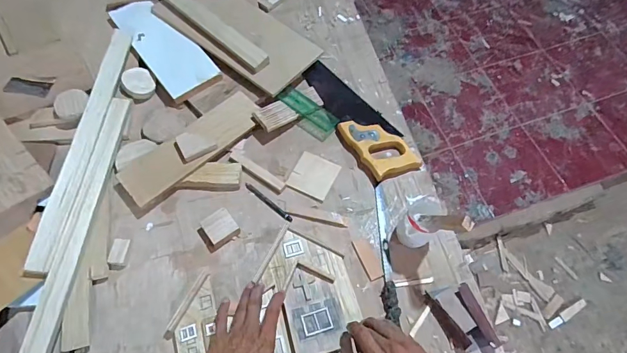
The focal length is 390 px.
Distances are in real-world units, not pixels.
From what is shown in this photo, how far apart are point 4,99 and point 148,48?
0.284 meters

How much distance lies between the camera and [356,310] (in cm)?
60.3

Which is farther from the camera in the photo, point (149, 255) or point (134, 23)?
point (134, 23)

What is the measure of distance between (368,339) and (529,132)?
4.344 feet

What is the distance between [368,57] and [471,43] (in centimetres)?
110.1

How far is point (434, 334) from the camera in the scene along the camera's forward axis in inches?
23.61

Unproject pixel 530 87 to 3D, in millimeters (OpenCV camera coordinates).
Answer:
(908, -370, 1616)

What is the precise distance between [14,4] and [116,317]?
29.97 inches

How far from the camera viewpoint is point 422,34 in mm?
1793

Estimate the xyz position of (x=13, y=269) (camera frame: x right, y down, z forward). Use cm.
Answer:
(-46.4, 14.4, 59.7)

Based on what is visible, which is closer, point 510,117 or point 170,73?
point 170,73

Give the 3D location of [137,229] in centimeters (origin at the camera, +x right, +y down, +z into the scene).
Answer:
(-30.7, 9.2, 67.3)

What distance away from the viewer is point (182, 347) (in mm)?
571

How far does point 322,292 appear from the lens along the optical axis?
59.5 centimetres

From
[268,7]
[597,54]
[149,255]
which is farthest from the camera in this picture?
[597,54]

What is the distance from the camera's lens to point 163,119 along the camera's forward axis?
750 mm

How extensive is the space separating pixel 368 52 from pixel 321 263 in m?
0.507

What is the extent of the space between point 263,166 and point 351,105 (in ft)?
0.771

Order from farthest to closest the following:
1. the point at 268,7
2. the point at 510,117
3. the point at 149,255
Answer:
the point at 510,117 → the point at 268,7 → the point at 149,255

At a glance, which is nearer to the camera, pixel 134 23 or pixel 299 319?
pixel 299 319

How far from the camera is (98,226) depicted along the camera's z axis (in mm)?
653

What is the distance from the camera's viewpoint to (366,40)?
2.952 ft

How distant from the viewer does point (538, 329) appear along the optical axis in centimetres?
125.4
